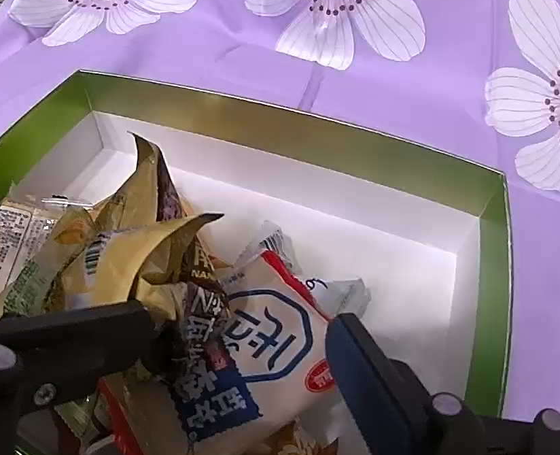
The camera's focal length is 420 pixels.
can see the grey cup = no
pixel of the box = (491, 306)
measured depth of point (84, 357) (m) = 0.073
